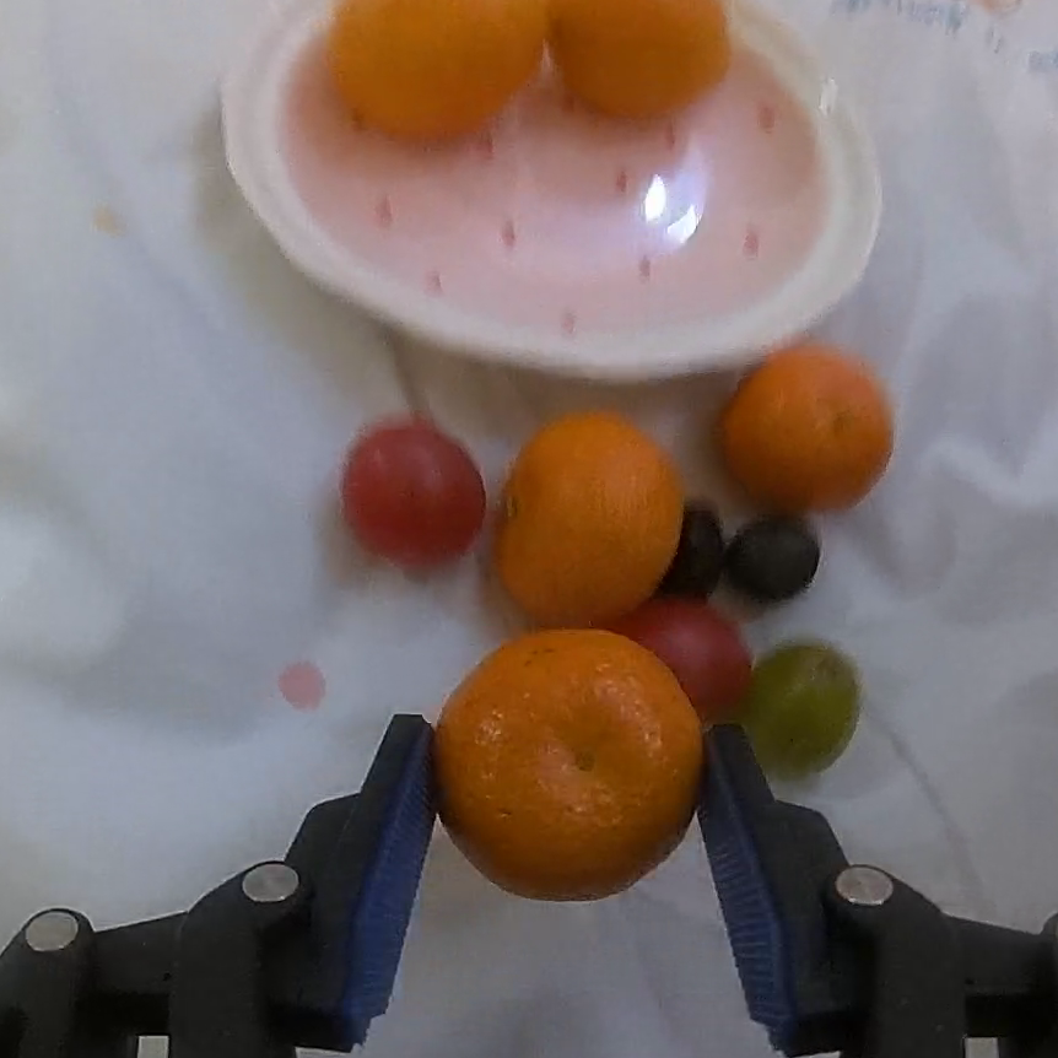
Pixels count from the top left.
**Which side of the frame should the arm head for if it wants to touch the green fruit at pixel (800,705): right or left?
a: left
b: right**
b

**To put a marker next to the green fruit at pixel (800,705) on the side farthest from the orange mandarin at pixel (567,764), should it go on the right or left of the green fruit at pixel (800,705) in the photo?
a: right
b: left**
a

